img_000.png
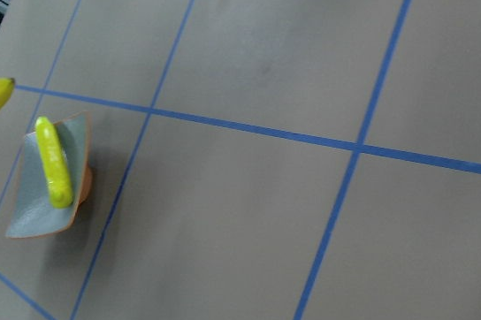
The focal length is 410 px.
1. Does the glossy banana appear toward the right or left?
Left.
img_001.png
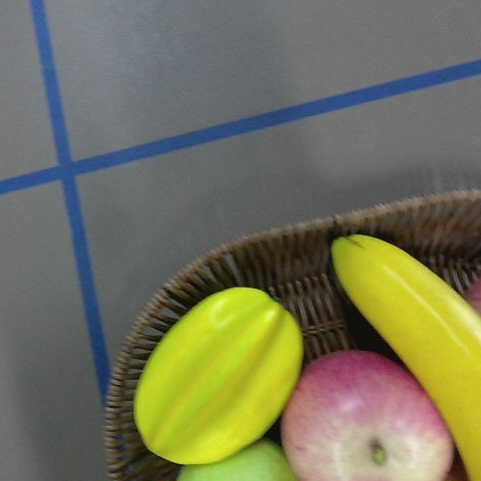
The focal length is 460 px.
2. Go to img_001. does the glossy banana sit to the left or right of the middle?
Right.
